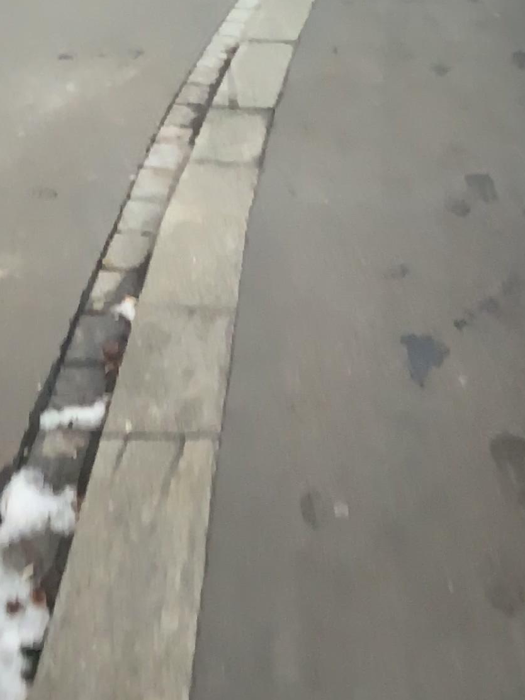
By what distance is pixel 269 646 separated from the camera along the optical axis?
1610 millimetres

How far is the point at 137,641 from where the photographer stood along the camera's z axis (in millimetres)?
1634

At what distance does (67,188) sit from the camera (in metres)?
3.20

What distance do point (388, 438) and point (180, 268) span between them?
86 cm

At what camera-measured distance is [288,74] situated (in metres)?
4.03

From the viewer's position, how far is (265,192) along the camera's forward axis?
3.04 m

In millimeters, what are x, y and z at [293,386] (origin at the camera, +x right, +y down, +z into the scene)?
(68, 79, 2174)

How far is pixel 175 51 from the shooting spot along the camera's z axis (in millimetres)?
4322

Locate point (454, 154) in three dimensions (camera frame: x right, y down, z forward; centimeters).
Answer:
(64, -65, 329)

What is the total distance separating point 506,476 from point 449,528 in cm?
19

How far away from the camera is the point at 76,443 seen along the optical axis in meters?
2.18

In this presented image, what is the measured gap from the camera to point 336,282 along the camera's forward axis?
8.35 ft

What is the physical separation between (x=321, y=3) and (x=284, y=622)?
3900 millimetres

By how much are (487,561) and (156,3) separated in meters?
3.85

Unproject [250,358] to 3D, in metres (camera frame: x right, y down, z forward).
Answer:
(-0.03, 0.02, 2.27)

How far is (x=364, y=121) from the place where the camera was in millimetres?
3550
